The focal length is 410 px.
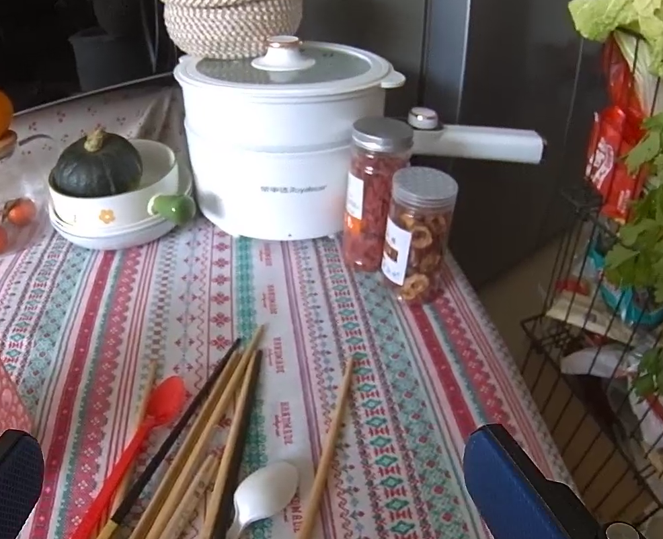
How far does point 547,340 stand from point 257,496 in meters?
0.441

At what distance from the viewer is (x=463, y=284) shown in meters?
0.518

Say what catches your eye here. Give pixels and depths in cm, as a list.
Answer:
- green squash (98, 165): 48.4 cm
- white electric pot (282, 149): 47.2 cm
- red spoon (167, 401): 36.4 cm
- white spoon (249, 513): 28.9 cm

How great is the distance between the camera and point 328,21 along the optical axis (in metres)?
0.782

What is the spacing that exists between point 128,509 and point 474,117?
663mm

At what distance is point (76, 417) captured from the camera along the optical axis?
0.342 m

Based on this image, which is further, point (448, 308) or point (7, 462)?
point (448, 308)

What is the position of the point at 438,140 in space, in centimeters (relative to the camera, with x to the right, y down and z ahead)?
(13.0, -15.1, 56.6)

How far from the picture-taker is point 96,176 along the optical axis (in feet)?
1.580

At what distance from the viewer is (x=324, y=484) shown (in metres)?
0.317

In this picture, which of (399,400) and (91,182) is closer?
(399,400)

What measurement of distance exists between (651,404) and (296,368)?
37.1 centimetres

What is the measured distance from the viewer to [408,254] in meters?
0.449

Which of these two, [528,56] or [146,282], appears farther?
[528,56]

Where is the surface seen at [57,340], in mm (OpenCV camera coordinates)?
(-251, 65, 405)

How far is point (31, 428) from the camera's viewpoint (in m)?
0.324

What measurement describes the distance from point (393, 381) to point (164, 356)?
197 mm

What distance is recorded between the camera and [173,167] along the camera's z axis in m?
0.528
